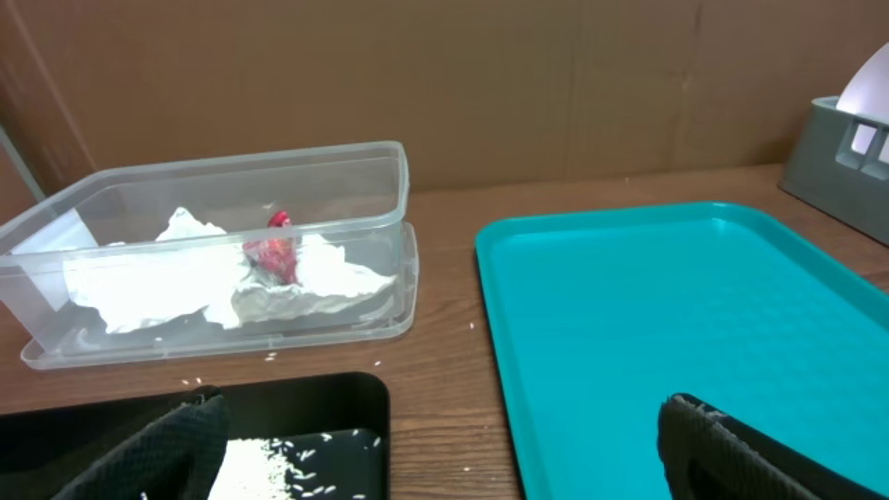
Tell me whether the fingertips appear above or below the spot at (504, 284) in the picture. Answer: below
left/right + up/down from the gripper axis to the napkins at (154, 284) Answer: 221 millimetres left, 100 millimetres down
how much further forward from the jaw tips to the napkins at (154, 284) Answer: about 223 millimetres
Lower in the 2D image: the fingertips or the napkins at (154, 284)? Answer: the fingertips
